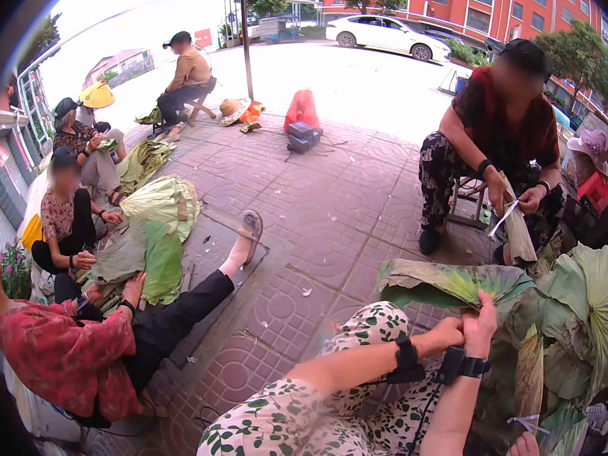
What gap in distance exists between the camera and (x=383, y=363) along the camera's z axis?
31.6 cm

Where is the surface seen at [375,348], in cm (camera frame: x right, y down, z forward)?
(11.0, 19.2, 32.7)

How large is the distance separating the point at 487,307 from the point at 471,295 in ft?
0.157

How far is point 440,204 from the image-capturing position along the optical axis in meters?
0.866

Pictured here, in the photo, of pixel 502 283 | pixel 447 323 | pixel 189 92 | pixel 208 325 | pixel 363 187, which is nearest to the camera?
pixel 447 323

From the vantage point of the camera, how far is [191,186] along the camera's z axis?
1.298 metres

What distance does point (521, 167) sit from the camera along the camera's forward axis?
26.57 inches

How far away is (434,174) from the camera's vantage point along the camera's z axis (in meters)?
0.742

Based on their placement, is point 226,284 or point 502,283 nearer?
point 502,283

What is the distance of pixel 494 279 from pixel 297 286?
2.238 feet

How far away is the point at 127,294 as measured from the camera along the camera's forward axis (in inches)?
23.37

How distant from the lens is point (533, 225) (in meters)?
0.662

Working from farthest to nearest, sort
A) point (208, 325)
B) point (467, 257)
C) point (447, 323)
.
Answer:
point (467, 257), point (208, 325), point (447, 323)

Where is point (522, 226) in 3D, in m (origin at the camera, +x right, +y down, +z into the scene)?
(0.678, -0.015, 0.496)

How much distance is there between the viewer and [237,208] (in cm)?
118.6

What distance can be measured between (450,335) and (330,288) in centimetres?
57.5

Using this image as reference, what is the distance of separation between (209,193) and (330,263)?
2.698 feet

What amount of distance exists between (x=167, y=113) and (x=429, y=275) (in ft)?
8.629

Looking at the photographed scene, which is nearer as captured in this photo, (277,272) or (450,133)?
(450,133)

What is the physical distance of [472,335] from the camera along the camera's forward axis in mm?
309

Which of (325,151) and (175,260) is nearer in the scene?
(175,260)

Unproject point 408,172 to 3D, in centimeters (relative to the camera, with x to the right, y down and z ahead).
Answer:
(67.1, -37.3, 139.6)

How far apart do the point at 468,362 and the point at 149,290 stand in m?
0.894
